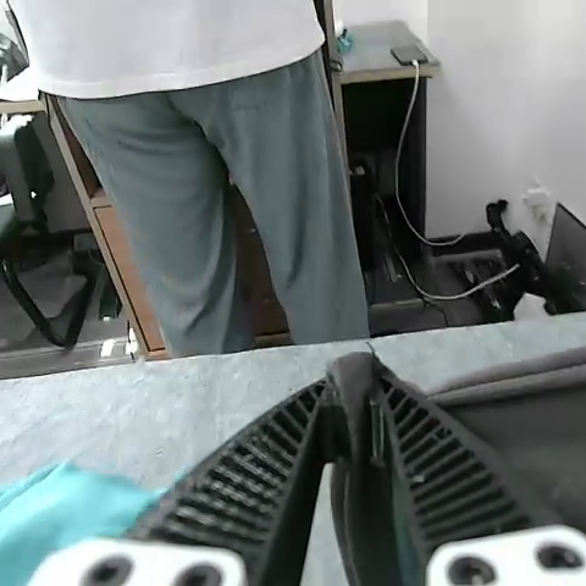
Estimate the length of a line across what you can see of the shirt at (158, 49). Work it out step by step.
True span ≈ 35.0 cm
Edge pixels: (28, 49), (315, 49)
Span in the image = 315 - 28 = 287 px
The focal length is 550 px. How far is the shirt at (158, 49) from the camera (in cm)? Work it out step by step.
Depth = focal length · true span / span in the image = 550 · 35.0 / 287 = 67.1 cm
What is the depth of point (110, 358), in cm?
150.7
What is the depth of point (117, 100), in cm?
70.9
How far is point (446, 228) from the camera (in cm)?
191.9
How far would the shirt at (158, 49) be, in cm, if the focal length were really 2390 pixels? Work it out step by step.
Depth = focal length · true span / span in the image = 2390 · 35.0 / 287 = 291.5 cm
